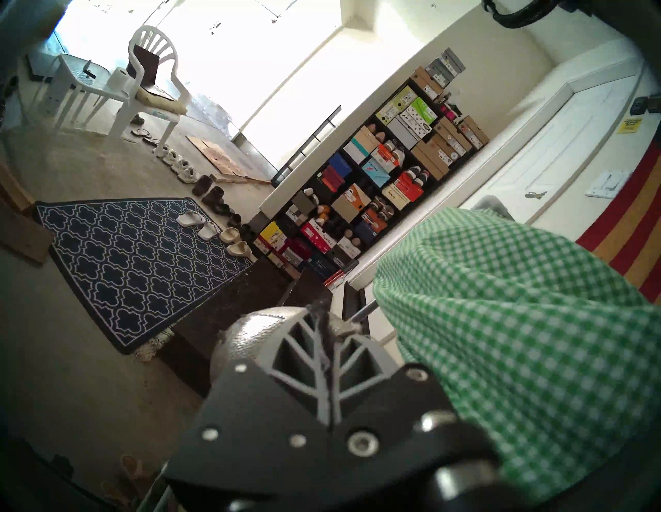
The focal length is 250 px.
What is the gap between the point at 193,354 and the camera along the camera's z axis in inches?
32.69

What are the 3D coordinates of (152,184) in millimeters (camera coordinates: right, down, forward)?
(-1178, -444, 1574)

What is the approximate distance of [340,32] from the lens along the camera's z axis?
3.862m

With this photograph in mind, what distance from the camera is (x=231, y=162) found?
3281mm

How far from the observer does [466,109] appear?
1.805 m

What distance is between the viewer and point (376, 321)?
1.066 metres

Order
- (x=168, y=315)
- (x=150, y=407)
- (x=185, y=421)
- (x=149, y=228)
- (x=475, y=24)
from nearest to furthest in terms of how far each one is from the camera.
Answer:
(x=150, y=407), (x=185, y=421), (x=168, y=315), (x=149, y=228), (x=475, y=24)

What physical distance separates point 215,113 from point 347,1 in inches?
112.86

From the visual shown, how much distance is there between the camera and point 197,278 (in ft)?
4.279

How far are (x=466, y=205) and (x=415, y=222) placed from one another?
320 millimetres

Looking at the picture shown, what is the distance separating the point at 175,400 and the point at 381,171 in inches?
69.69

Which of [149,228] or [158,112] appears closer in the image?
[149,228]

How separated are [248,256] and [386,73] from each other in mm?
3907

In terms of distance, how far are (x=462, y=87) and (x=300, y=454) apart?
95.12 inches

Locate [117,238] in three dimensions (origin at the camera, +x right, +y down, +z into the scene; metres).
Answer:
(-0.972, -0.053, 1.047)

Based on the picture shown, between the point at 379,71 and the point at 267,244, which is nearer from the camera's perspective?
the point at 267,244

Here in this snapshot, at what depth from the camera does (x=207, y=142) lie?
316.8 cm

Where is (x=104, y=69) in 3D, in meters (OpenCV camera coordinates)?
(-1.298, -1.054, 1.091)

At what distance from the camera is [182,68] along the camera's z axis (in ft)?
13.306

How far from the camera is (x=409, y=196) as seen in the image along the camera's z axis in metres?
1.803

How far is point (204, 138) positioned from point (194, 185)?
1.602 metres

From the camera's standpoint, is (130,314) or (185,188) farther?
(185,188)

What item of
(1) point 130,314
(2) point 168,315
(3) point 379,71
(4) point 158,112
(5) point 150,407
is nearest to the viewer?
(5) point 150,407
